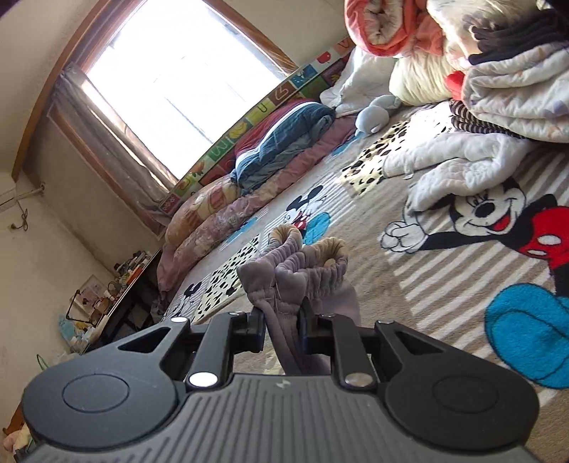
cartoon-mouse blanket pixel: [444, 285]
